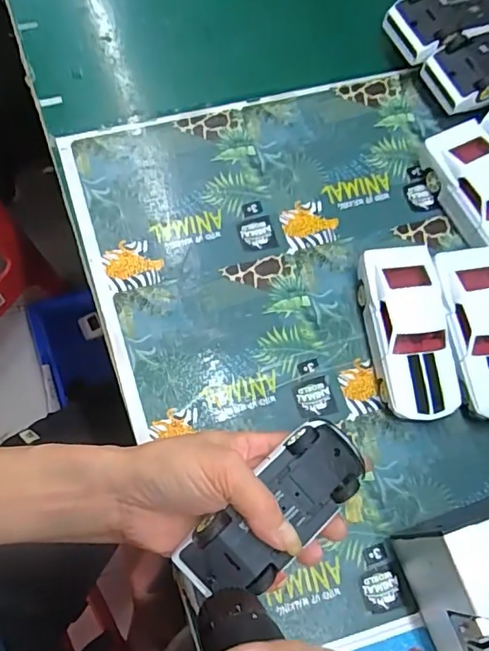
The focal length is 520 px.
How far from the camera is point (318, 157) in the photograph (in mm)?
472

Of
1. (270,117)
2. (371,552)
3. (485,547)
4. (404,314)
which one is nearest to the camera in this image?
(485,547)

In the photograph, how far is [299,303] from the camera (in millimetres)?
417

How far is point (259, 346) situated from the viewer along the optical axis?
0.397 metres

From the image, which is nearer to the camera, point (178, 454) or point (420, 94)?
point (178, 454)

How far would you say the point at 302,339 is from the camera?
40.4 centimetres

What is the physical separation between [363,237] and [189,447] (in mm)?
242

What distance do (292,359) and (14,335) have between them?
938 mm

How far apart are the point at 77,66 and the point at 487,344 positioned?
0.402 m

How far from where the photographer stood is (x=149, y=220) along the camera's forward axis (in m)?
0.432

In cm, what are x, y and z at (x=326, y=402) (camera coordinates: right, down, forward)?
(6.0, 5.9, 38.5)

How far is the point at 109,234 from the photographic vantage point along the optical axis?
1.386 feet

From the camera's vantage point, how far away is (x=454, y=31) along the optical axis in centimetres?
48.5

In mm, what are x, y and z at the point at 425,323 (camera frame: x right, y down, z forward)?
(126, 2, 384)

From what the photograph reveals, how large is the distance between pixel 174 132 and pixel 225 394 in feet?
0.760

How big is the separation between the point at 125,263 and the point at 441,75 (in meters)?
0.296

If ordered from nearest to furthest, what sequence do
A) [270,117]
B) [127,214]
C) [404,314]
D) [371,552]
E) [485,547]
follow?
[485,547], [371,552], [404,314], [127,214], [270,117]

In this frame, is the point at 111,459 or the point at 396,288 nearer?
the point at 111,459

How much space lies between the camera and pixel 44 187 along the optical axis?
1069 mm

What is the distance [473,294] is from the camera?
15.57 inches

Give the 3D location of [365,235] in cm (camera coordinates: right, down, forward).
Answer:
(9.5, -6.7, 44.6)

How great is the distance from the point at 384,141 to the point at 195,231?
0.592 feet

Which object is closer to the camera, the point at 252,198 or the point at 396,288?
the point at 396,288
